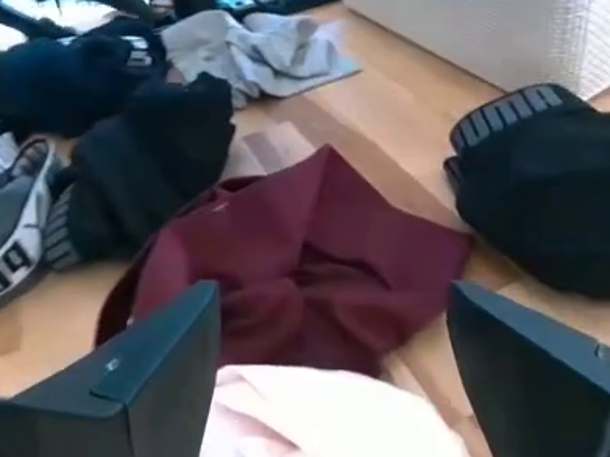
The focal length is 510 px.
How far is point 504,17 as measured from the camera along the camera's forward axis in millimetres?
370

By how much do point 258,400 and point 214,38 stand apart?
43.5cm

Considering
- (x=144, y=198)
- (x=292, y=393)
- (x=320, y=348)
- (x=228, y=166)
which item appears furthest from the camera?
(x=228, y=166)

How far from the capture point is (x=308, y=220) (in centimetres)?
26.9

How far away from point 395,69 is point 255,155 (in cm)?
17.3

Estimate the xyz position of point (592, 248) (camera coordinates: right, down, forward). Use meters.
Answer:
(0.137, 0.010, 0.242)

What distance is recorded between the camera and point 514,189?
0.864ft

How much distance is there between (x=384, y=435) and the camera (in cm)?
18.1

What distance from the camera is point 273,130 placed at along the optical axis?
43.2 cm

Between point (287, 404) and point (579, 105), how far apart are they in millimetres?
233

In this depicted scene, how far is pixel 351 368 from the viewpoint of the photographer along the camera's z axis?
241 mm

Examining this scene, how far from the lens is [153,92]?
14.08 inches

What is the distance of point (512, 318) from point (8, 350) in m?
0.299

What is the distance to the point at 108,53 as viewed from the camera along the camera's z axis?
419mm

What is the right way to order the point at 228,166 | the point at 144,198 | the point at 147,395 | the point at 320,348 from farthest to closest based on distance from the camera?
the point at 228,166, the point at 144,198, the point at 320,348, the point at 147,395

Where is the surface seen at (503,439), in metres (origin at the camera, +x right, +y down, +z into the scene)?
(0.033, 0.036, 0.086)

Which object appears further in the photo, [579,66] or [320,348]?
[579,66]

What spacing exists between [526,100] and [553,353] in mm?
261

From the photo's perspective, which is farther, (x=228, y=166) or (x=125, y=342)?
(x=228, y=166)

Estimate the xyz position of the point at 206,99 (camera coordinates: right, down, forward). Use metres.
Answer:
(-0.069, -0.091, 0.353)

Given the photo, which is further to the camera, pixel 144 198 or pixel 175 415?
pixel 144 198

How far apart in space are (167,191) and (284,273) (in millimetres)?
124

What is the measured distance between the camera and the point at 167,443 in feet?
0.237
